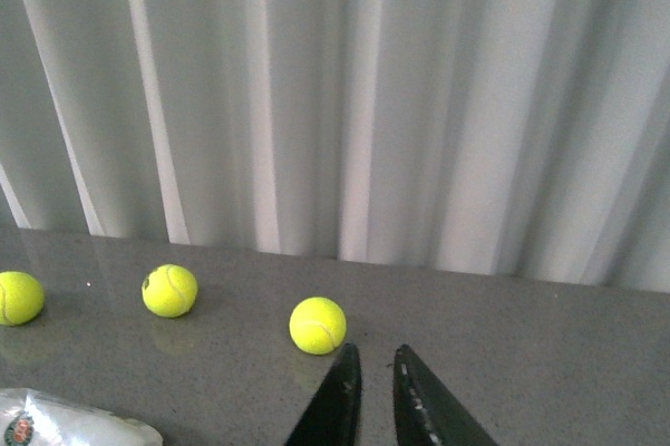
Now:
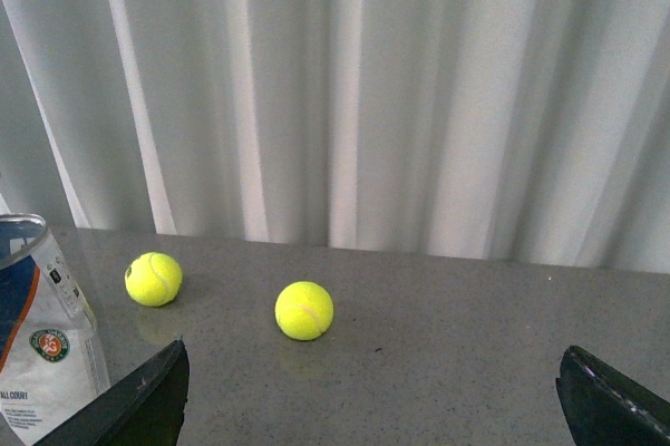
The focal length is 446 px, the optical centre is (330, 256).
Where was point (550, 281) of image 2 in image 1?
[556, 298]
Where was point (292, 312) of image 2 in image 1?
[306, 327]
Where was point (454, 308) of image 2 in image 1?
[462, 324]
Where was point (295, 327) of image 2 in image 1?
[310, 341]
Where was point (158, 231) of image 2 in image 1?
[172, 240]
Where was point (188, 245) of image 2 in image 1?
[202, 256]
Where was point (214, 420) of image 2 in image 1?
[231, 433]
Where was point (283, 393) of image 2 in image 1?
[298, 407]
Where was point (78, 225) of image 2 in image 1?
[92, 233]
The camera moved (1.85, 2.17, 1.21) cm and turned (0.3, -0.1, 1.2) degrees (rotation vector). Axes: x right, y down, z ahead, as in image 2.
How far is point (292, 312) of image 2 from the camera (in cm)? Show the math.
Same point in image 1: (306, 327)
Lens distortion: small
With the camera's turn undone = (306, 327) rotated by (-0.3, 0.1, -1.2) degrees = (308, 330)
Disparity in y = 330 − 312 = 18 px
Pixels from centre = 330 − 256 = 74 px
Depth = (focal length × move down − pixels from centre × move ahead) ÷ disparity = (446 × 2.17 − 74 × 1.21) ÷ 18 = (967.82 − 89.54) ÷ 18 = 878.28 ÷ 18 = 48.8 cm
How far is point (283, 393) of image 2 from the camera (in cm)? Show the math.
Same point in image 1: (298, 407)
Lens distortion: small
With the camera's turn undone = (298, 407) rotated by (-0.3, 0.1, -1.2) degrees = (302, 410)
Disparity in x = 302 − 283 = 19 px
Pixels from centre = 302 − 330 = -28 px
Depth = (focal length × move right − pixels from centre × move ahead) ÷ disparity = (446 × 1.85 − (-28) × 1.21) ÷ 19 = (825.1 − (-33.88)) ÷ 19 = 858.98 ÷ 19 = 45.2 cm
